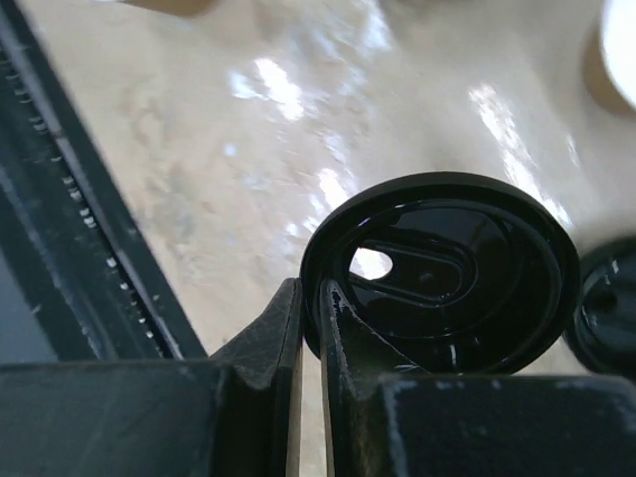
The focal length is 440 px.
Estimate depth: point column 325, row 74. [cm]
30.1

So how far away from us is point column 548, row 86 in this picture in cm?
26.2

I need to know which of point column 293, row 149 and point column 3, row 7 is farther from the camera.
point column 3, row 7

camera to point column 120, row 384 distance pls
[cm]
3.3

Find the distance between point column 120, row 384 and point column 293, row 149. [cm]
29.5

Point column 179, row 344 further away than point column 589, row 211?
yes

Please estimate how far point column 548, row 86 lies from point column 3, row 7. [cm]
43.8

